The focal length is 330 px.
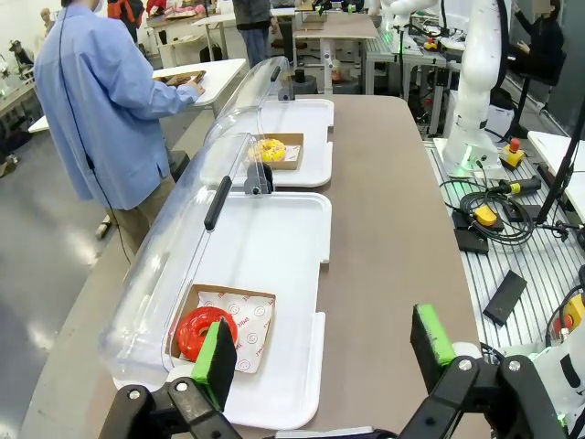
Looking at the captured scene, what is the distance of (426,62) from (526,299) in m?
1.950

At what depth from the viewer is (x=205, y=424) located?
3.27 inches

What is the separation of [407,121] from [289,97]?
38.1 cm

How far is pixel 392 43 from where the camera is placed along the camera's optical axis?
2.194 m

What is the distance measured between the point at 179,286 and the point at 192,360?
0.465 ft

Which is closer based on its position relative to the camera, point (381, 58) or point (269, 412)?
point (269, 412)

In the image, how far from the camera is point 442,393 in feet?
0.270

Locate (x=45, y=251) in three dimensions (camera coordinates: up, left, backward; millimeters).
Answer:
(-193, 1757, -1898)

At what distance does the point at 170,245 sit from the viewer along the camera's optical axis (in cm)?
39.8

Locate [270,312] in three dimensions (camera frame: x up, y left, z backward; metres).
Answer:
(-0.137, 0.033, -0.500)

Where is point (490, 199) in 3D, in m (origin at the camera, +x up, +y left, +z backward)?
(0.072, -0.595, -0.869)

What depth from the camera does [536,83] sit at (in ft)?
9.776

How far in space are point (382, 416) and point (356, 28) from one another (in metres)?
2.379

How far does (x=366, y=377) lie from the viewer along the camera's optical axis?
1.386 ft

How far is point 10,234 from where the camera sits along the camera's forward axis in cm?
205.5

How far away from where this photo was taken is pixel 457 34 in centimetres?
205.3

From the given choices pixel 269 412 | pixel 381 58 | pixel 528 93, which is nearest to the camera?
pixel 269 412

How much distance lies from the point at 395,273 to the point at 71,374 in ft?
5.239

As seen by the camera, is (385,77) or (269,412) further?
(385,77)

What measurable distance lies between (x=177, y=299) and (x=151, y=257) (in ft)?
0.263

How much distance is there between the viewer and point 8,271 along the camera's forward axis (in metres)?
1.772

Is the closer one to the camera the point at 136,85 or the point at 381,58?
the point at 136,85

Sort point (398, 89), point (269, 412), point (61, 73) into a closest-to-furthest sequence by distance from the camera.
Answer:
point (269, 412), point (61, 73), point (398, 89)
